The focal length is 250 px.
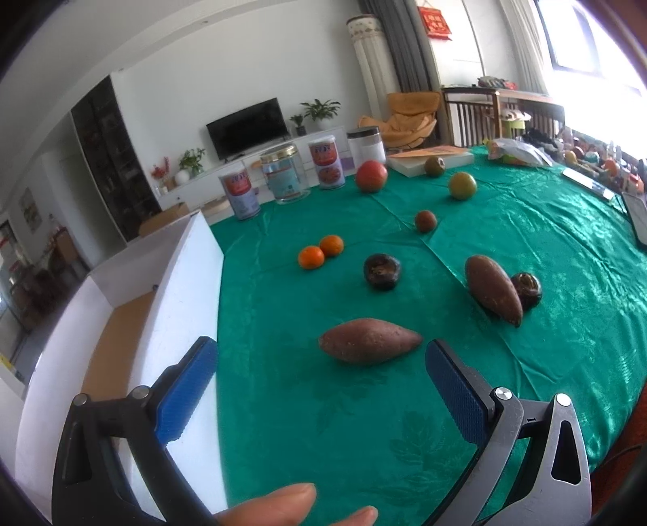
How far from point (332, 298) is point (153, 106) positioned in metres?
3.315

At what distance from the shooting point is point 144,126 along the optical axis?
6.911 ft

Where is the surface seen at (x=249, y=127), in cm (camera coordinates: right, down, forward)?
(-81.5, -161.5, 247.0)

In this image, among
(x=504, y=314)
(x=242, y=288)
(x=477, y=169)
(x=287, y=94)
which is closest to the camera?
(x=504, y=314)

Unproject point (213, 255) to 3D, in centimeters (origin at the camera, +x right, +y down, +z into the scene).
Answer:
(-17.2, -1.9, 37.7)

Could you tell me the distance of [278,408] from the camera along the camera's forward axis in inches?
7.50

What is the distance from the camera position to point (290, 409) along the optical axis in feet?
0.614

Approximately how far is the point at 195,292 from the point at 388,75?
9.732 feet

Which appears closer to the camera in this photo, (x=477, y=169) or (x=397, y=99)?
(x=477, y=169)

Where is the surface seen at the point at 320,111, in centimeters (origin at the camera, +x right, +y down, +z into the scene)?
(0.4, -178.9, 245.8)

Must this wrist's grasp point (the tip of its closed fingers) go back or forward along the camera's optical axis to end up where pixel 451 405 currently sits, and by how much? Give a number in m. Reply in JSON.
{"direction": "back", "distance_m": 0.051}

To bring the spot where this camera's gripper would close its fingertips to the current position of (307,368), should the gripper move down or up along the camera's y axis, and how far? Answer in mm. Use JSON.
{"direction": "down", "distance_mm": 59}

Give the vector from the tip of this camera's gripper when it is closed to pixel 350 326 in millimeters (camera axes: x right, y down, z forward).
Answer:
(25, 13, 69)

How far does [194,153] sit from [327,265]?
116.54 inches

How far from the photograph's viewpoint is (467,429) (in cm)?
6.4

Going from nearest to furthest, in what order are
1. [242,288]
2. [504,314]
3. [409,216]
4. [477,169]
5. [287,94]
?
[504,314], [242,288], [409,216], [477,169], [287,94]

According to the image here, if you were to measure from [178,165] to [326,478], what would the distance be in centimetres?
325.6

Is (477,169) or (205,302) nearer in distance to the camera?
(205,302)

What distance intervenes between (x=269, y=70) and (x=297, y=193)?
2.706 meters

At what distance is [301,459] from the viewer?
0.149 meters

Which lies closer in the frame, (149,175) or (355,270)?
(355,270)

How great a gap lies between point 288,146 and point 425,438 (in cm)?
56.7

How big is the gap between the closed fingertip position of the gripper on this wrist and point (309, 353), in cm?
11.2

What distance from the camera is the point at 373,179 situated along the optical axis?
1.501ft

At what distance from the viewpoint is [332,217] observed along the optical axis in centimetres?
44.9

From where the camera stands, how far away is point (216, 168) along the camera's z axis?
256.2cm

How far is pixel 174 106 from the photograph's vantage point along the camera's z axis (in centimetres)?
211.8
